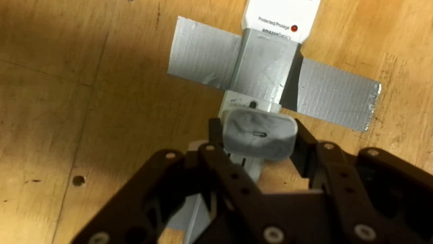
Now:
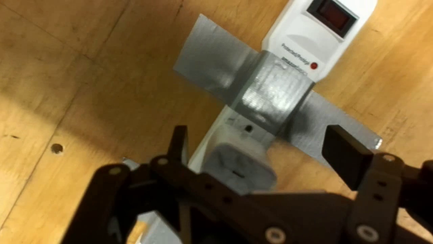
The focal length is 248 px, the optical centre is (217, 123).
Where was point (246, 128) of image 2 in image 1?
[250, 106]
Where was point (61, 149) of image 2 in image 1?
[82, 181]
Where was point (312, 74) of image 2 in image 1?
[295, 36]
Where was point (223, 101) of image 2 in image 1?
[222, 89]
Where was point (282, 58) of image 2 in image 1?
[263, 30]
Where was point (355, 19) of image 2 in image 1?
out of view
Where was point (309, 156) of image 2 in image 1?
[319, 119]
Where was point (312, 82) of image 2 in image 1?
[298, 44]
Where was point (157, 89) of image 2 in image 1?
[158, 97]
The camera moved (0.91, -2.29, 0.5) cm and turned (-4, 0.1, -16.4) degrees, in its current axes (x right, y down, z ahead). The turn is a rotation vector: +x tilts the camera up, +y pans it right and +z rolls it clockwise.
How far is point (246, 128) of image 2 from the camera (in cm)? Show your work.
Same point in image 1: (250, 106)
Lens distortion: small
With the camera's turn undone = (250, 106) rotated by (4, -0.1, 16.4) degrees = (256, 99)
Shift in y = 99 - 128 = -29 px
Pixels from centre = 99 - 123 = -24 px
Depth = (focal length · move down - pixels from centre · move ahead) / shift = (248 · (-2.29) - (-24) · 0.5) / (-29) = (-567.92 - (-12)) / (-29) = -555.92 / (-29) = 19.2 cm
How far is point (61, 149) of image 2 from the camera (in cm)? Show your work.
Same point in image 1: (82, 181)
Lens distortion: small
With the camera's turn undone = (82, 181) rotated by (4, -0.1, 16.4) degrees = (74, 123)
Shift in y = 123 - 149 = -26 px
Pixels from centre = 123 - 123 = 0 px
Depth = (focal length · move down - pixels from centre · move ahead) / shift = (248 · (-2.29) - 0 · 0.5) / (-26) = (-567.92 - 0) / (-26) = -567.92 / (-26) = 21.8 cm
